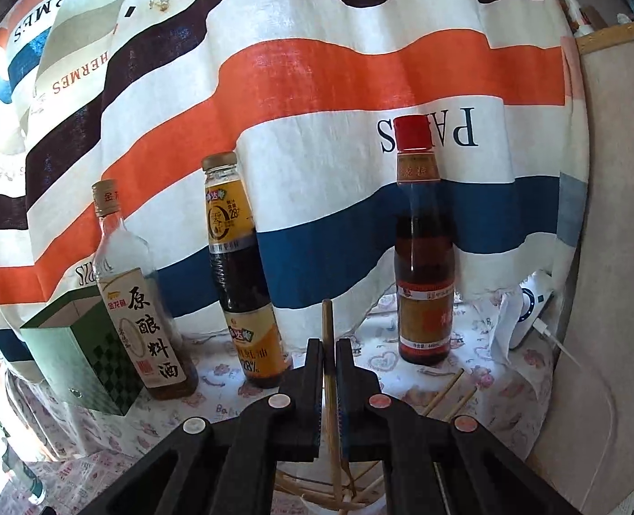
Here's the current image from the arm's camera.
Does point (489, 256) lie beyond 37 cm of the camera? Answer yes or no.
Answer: No.
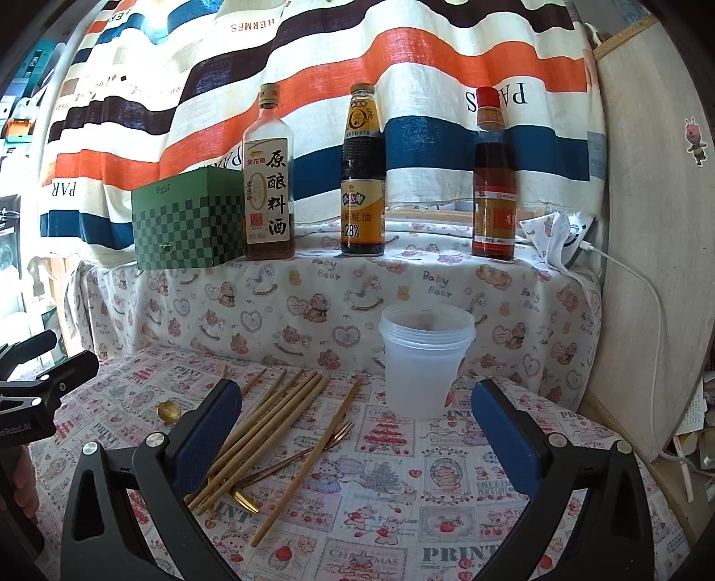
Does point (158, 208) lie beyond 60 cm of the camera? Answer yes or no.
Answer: No.
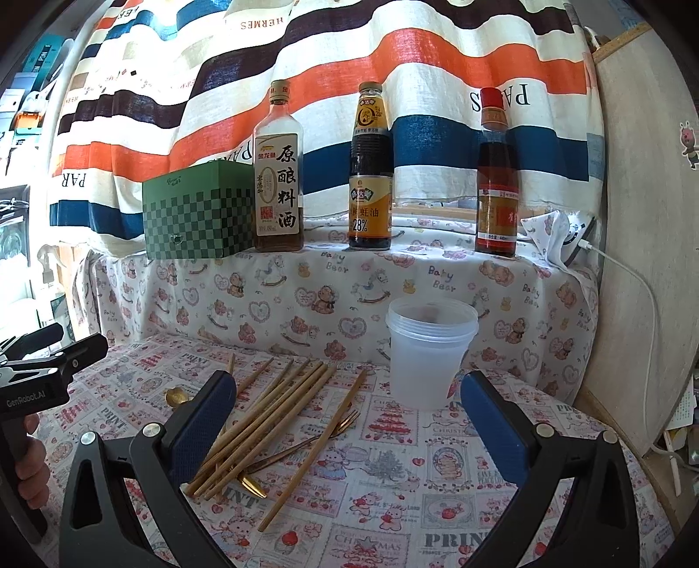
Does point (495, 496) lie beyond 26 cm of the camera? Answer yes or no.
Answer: No.
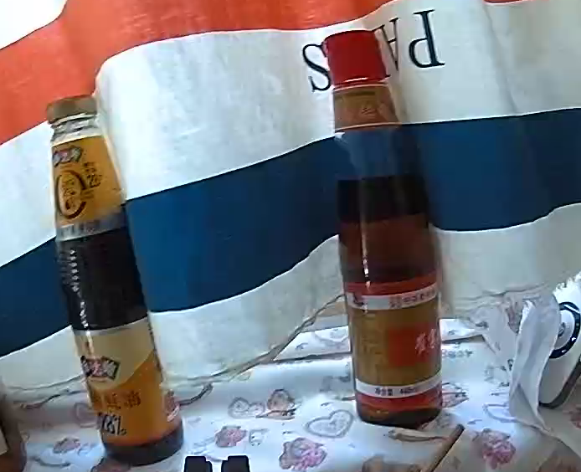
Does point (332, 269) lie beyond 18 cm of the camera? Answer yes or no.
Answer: Yes.
